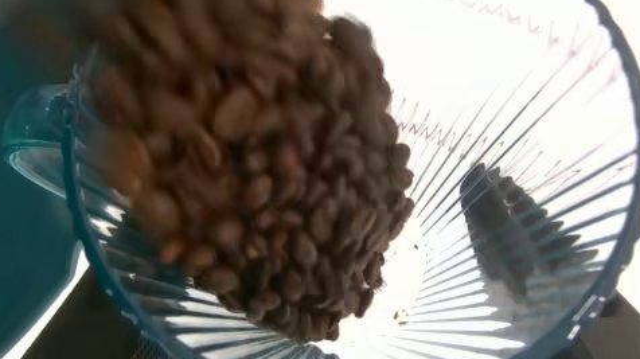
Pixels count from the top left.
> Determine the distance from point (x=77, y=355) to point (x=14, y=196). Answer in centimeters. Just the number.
9.9
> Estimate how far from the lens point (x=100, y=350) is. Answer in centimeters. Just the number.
6.9
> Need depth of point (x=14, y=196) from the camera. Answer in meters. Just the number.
0.141
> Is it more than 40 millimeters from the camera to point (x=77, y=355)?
Yes.
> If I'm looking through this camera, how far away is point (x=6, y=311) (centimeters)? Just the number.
12.7
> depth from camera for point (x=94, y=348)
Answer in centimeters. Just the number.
6.9
